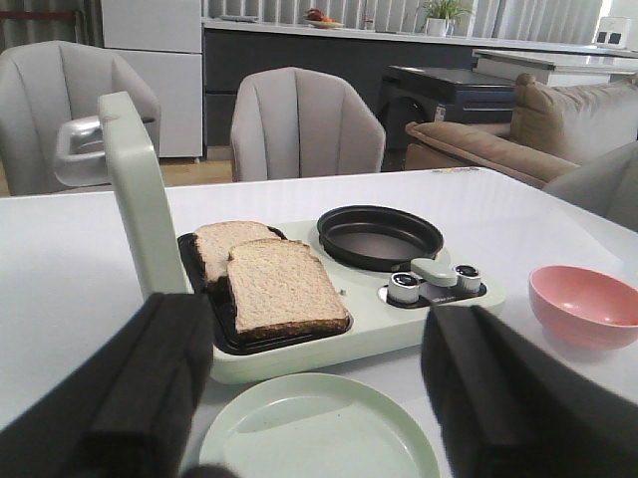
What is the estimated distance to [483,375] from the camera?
0.086 metres

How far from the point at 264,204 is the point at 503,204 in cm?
48.7

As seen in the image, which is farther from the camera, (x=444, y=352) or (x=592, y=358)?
(x=592, y=358)

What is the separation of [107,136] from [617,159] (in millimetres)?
1045

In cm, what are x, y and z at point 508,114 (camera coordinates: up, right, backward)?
(47.2, 86.6, -225.3)

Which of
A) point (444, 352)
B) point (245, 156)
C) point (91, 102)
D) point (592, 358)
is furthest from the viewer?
point (91, 102)

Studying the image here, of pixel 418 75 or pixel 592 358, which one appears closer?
pixel 592 358

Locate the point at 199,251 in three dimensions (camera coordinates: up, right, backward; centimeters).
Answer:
(-3.9, -13.6, -55.6)

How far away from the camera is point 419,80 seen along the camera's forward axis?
2343 millimetres

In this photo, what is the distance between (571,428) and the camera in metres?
0.068

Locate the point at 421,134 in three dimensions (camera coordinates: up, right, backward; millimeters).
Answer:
(336, 416, -2008)

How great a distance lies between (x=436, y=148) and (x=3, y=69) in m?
1.480

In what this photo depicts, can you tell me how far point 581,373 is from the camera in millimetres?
521

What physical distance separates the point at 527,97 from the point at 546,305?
156.1 cm

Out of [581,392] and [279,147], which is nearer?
[581,392]

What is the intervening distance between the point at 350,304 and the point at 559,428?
441 mm

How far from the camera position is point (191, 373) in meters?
0.094

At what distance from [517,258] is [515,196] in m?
0.314

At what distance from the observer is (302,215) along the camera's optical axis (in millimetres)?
860

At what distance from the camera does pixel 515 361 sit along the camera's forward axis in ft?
0.275

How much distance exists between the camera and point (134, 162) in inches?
12.50

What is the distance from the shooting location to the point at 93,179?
0.354m

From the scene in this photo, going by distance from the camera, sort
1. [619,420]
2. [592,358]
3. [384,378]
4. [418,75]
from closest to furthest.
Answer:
[619,420]
[384,378]
[592,358]
[418,75]
